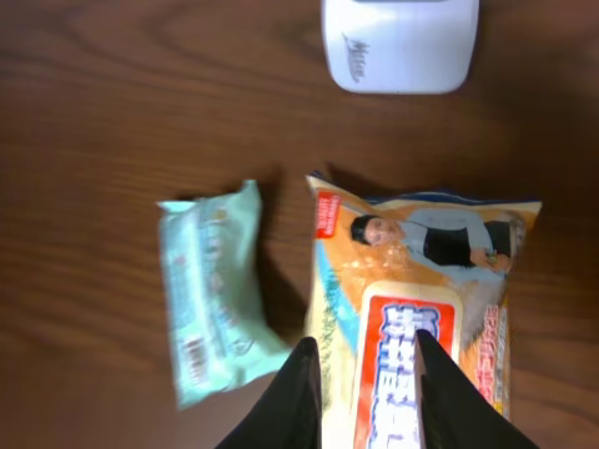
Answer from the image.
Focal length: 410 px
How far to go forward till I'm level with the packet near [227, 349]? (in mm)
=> 92
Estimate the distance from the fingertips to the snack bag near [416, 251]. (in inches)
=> 3.8
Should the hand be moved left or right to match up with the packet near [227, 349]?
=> left
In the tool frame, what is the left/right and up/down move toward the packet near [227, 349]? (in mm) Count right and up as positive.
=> -67, -76
